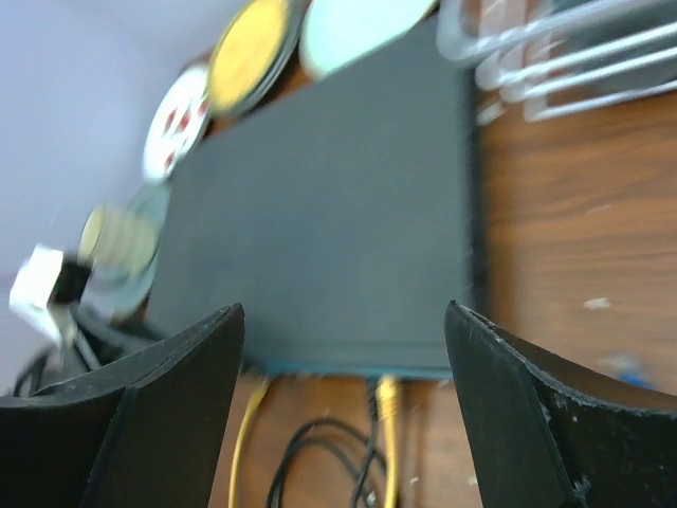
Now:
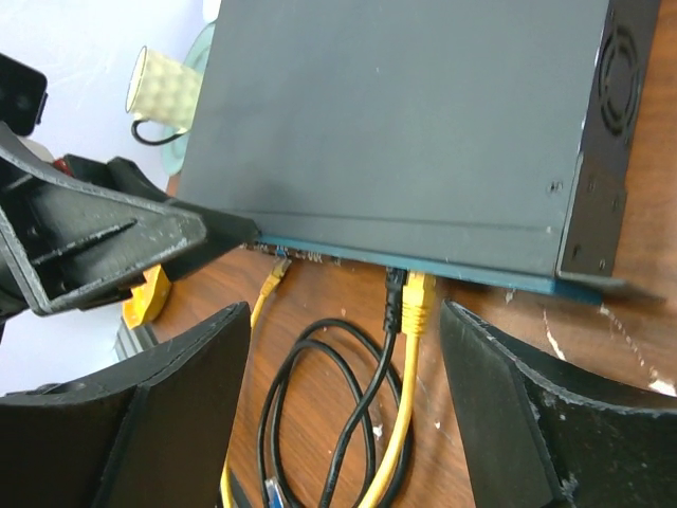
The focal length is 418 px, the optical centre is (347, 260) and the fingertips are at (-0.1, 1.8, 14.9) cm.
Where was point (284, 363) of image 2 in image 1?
[280, 464]
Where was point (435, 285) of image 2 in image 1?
[401, 381]
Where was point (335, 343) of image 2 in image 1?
[325, 437]
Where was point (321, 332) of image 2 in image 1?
[310, 431]
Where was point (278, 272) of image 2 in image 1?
[262, 390]
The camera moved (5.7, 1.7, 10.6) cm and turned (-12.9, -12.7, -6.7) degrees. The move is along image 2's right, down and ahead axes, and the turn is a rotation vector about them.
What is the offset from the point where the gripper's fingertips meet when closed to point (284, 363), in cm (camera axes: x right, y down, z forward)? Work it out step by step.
In image 1: (280, 464)
Lens distortion: small
Corrected for the turn = (280, 464) rotated by (12.9, 12.7, 6.7) degrees = (359, 352)
Parallax in x = 359 − 284 = 75 px
Pixels from centre = 359 − 347 = 12 px
Depth = (focal length × move right − pixels from centre × move ahead) ÷ parallax = (418 × 5.7 − 12 × 10.6) ÷ 75 = (2382.6 − 127.2) ÷ 75 = 2255.4 ÷ 75 = 30.1 cm
Right of the camera = (x − centre x) × depth ÷ focal length = (284 − 347) × 30.1 ÷ 418 = -4.5 cm
Down from the camera = (y − centre y) × depth ÷ focal length = (363 − 260) × 30.1 ÷ 418 = 7.4 cm
From the fingertips = (right, down, depth) − fingertips = (-4.5, 7.4, 30.1) − (-0.1, 1.8, 14.9) = (-4.4, 5.6, 15.2) cm
Between the fingers? no
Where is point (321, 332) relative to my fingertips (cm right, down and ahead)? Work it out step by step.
In image 1: (310, 431)
Lens distortion: small
Corrected for the turn = (310, 431) rotated by (12.9, 12.7, 6.7) degrees = (389, 329)
Parallax in x = 389 − 321 = 68 px
Pixels from centre = 389 − 347 = 42 px
Depth = (focal length × move right − pixels from centre × move ahead) ÷ parallax = (418 × 5.7 − 42 × 10.6) ÷ 68 = (2382.6 − 445.2) ÷ 68 = 1937.4 ÷ 68 = 28.5 cm
Right of the camera = (x − centre x) × depth ÷ focal length = (321 − 347) × 28.5 ÷ 418 = -1.8 cm
Down from the camera = (y − centre y) × depth ÷ focal length = (332 − 260) × 28.5 ÷ 418 = 4.9 cm
From the fingertips = (right, down, depth) − fingertips = (-1.8, 4.9, 28.5) − (-0.1, 1.8, 14.9) = (-1.7, 3.1, 13.6) cm
Between the fingers? no
